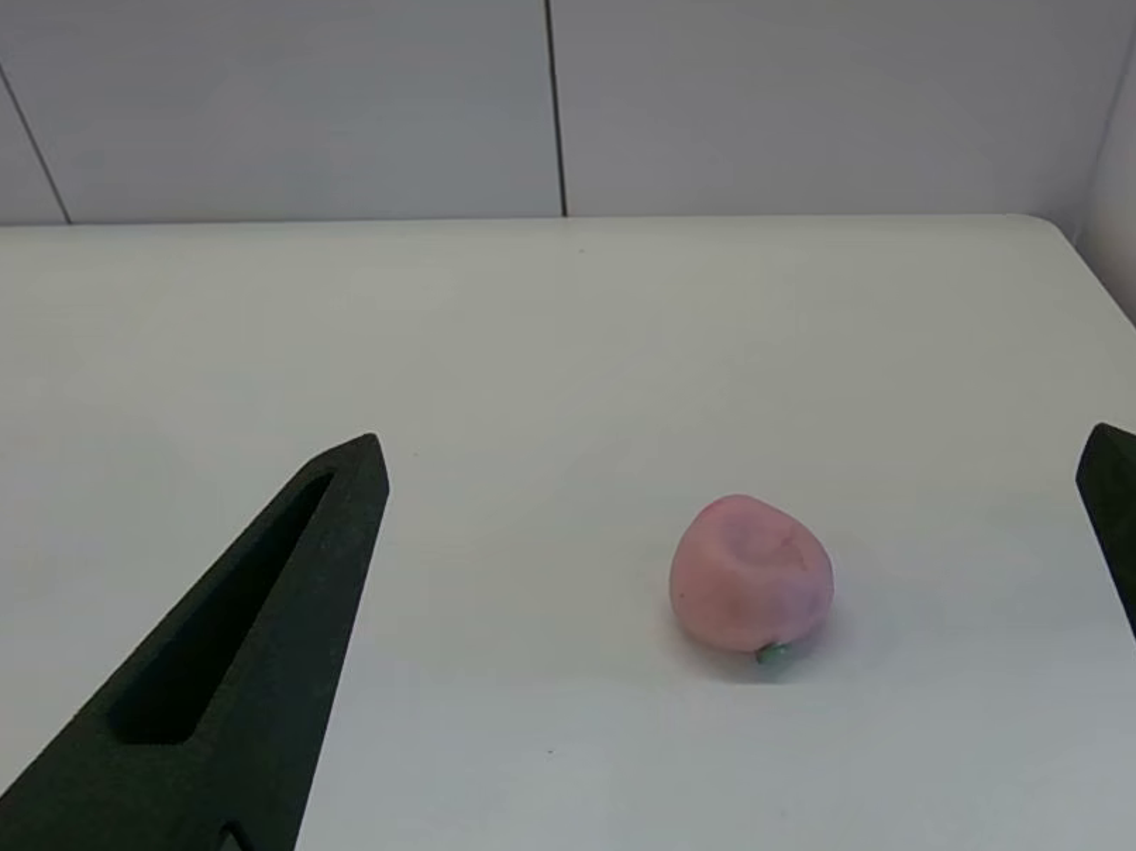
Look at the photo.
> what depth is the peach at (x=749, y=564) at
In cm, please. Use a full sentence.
The distance from the camera to the peach at (x=749, y=564) is 31.7 centimeters.
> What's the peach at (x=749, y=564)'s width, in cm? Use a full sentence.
The peach at (x=749, y=564) is roughly 5.8 centimeters across.
